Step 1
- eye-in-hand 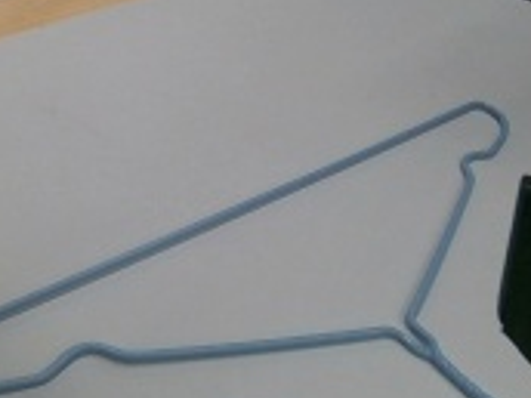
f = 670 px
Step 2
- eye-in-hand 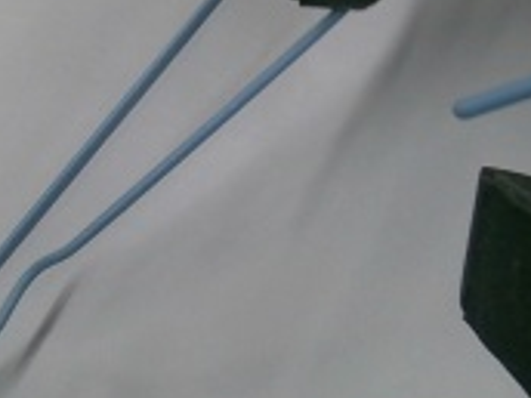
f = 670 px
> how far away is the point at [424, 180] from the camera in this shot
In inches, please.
9.2 inches.
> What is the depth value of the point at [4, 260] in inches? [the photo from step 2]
9.5 inches.
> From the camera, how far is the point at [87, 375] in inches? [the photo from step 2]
8.6 inches.
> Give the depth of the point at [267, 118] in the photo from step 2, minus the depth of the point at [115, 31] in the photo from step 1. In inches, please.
-8.9 inches.
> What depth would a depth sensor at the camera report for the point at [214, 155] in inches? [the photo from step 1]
15.5 inches.
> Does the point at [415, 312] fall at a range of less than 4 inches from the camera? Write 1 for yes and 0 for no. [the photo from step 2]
0
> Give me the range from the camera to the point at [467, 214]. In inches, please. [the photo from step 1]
15.7 inches.
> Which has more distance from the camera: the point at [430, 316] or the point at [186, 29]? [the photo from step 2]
The point at [186, 29].
